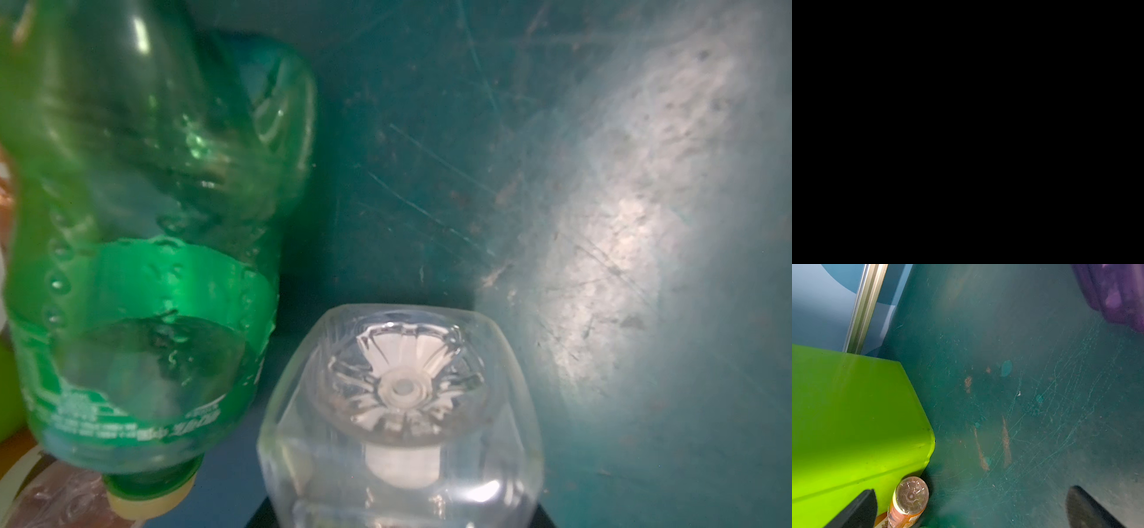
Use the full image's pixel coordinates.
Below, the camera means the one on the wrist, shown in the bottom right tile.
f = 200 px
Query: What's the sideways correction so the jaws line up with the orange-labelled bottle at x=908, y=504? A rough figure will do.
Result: left: 86 mm
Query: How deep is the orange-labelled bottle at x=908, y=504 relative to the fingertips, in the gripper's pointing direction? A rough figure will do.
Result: ~140 mm
